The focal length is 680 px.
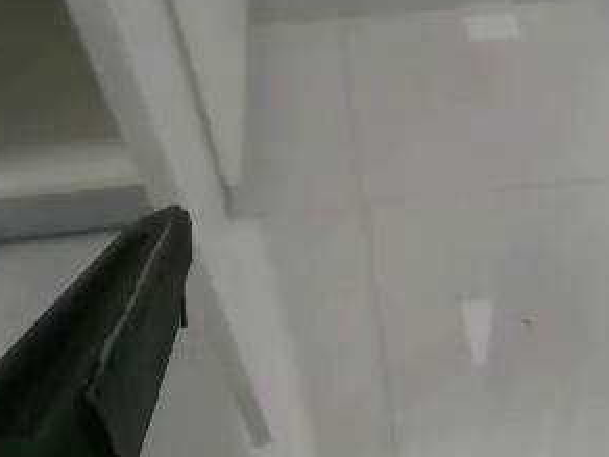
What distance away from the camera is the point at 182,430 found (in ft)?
2.63

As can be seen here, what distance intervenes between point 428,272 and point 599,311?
230mm

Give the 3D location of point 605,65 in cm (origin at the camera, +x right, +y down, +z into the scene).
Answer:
(54.2, -29.3, 117.5)

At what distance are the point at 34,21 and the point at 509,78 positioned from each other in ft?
2.58

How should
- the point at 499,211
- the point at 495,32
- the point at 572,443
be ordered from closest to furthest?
the point at 572,443
the point at 499,211
the point at 495,32

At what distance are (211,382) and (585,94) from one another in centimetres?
77.7

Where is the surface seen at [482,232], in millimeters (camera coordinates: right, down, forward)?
(255, 7, 950)

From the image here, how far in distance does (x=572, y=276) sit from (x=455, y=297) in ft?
0.53

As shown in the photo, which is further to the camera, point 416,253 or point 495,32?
point 495,32

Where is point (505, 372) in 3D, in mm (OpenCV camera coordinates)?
(244, 175, 797)

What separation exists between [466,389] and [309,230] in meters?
0.33

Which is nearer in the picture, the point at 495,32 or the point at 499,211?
the point at 499,211

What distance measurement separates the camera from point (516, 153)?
3.448 feet

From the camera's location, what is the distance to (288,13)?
1.38 meters

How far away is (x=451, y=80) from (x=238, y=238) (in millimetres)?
486

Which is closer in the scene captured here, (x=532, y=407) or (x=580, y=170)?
(x=532, y=407)

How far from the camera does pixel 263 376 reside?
0.84 metres

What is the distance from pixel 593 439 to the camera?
723 millimetres

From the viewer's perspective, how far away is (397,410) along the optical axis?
0.78m

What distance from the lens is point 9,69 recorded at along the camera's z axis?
108.0cm

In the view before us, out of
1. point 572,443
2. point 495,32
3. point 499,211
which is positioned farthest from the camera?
point 495,32

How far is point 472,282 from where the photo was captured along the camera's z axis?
35.19 inches

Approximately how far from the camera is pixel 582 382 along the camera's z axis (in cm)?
77.3
